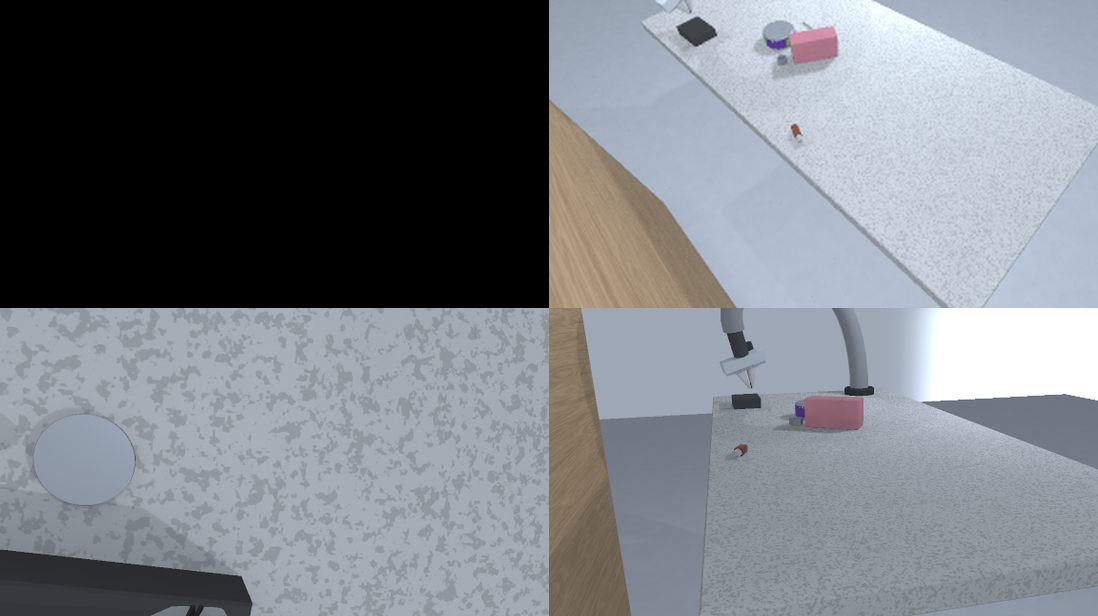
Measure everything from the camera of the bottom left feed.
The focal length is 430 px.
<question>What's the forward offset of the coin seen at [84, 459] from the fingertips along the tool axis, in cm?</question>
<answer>3 centimetres</answer>
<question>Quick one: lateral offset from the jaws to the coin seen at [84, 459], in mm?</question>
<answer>38 millimetres left</answer>
